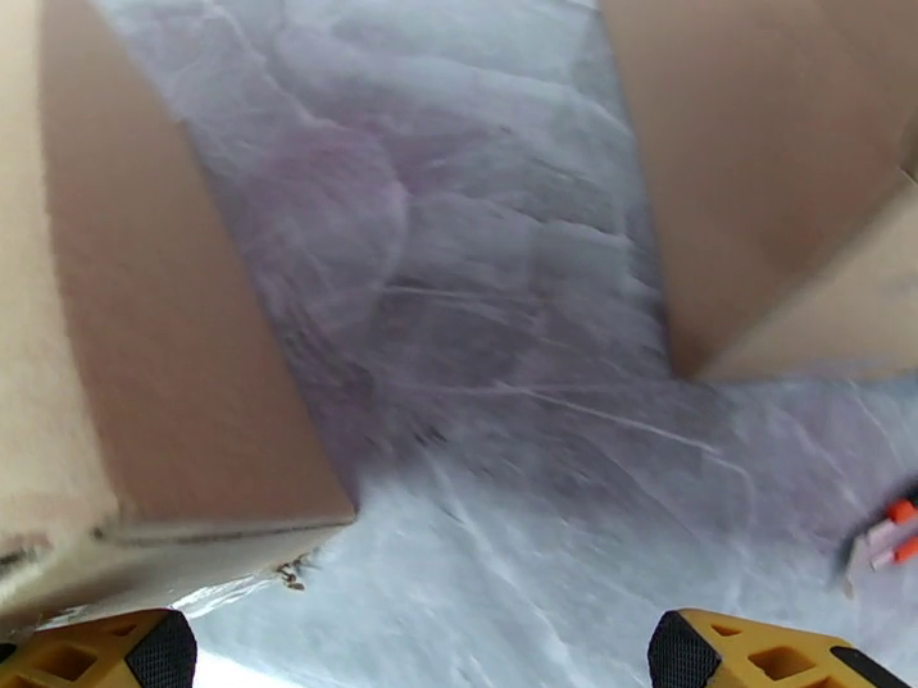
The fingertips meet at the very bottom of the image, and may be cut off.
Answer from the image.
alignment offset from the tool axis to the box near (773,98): right by 7.3 centimeters / up by 10.0 centimeters
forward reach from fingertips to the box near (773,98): 4.3 centimeters
